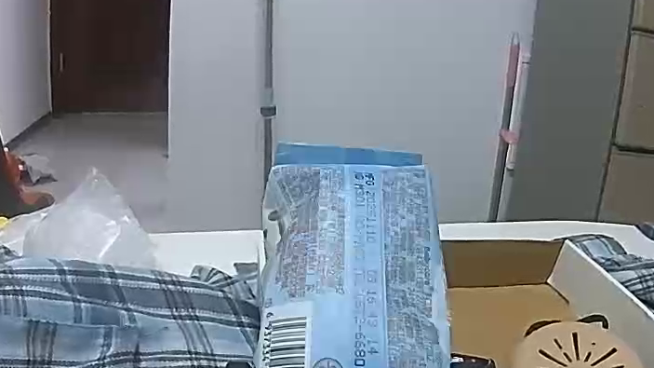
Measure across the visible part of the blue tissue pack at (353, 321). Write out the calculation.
True size: about 4.0 cm
Edges: (261, 320), (450, 323)
Apparent size = sqrt((450 - 261)^2 + (323 - 320)^2) = 189 px
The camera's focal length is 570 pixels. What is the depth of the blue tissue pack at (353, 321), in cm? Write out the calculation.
Distance from the camera = focal length * true size / apparent size = 570 * 4.0 / 189 = 12.1 cm
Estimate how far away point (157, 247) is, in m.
0.467
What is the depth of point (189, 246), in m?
0.472
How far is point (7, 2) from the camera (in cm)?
276.6
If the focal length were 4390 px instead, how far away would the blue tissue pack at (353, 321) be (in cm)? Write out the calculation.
Distance from the camera = focal length * true size / apparent size = 4390 * 4.0 / 189 = 92.9 cm
